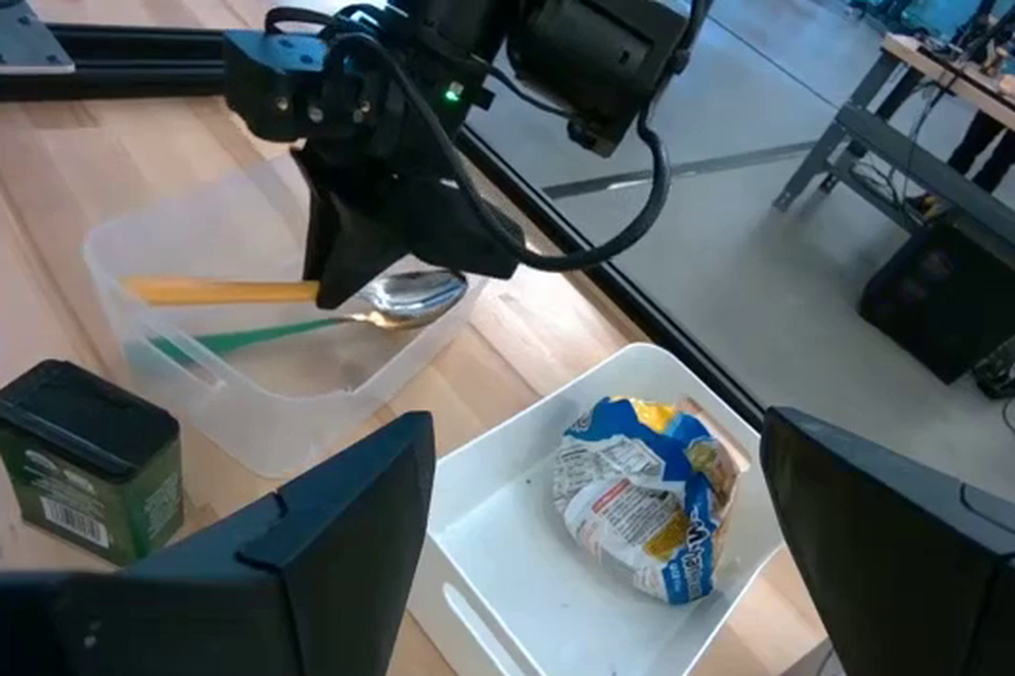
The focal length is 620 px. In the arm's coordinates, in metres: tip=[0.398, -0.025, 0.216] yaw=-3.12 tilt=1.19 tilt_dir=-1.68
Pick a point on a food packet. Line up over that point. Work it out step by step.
Food packet: pixel (643, 466)
Spot straight below the gripper: below the image
Error right in the image ≈ 0.083 m
Error up in the image ≈ 0.112 m
Image right, in the arm's axes = (cos(yaw), sin(yaw)) = (cos(-3.12), sin(-3.12)) = (-1.000, -0.022)
Image up, in the arm's axes = (-sin(yaw), cos(yaw)) = (0.022, -1.000)
Move = error right × image right + error up × image up = 0.083 × (-1.000, -0.022) + 0.112 × (0.022, -1.000) = (-0.081, -0.114) m
Target = tip + move = (0.398, -0.025) + (-0.081, -0.114) = (0.317, -0.139) m
Length of the move = √((-0.081)² + (-0.114)²) = 0.140 m
Lined up before the move (within 0.02 m)? 0.140 ≥ 0.02, so no
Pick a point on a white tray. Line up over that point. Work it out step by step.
White tray: pixel (525, 612)
Spot straight below the gripper: below the image
Error right in the image ≈ 0.049 m
Error up in the image ≈ 0.070 m
Image right, in the arm's axes = (cos(yaw), sin(yaw)) = (cos(-3.12), sin(-3.12)) = (-1.000, -0.022)
Image up, in the arm's axes = (-sin(yaw), cos(yaw)) = (0.022, -1.000)
Move = error right × image right + error up × image up = 0.049 × (-1.000, -0.022) + 0.070 × (0.022, -1.000) = (-0.047, -0.071) m
Target = tip + move = (0.398, -0.025) + (-0.047, -0.071) = (0.351, -0.096) m
Length of the move = √((-0.047)² + (-0.071)²) = 0.085 m
Lined up before the move (within 0.02 m)? 0.085 ≥ 0.02, so no
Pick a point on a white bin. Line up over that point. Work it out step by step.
White bin: pixel (279, 400)
Spot straight below the gripper: below the image
Error right in the image ≈ -0.091 m
Error up in the image ≈ 0.119 m
Image right, in the arm's axes = (cos(yaw), sin(yaw)) = (cos(-3.12), sin(-3.12)) = (-1.000, -0.022)
Image up, in the arm's axes = (-sin(yaw), cos(yaw)) = (0.022, -1.000)
Move = error right × image right + error up × image up = -0.091 × (-1.000, -0.022) + 0.119 × (0.022, -1.000) = (0.094, -0.117) m
Target = tip + move = (0.398, -0.025) + (0.094, -0.117) = (0.492, -0.142) m
Length of the move = √(0.094² + (-0.117)²) = 0.150 m
Lined up before the move (within 0.02 m)? 0.150 ≥ 0.02, so no
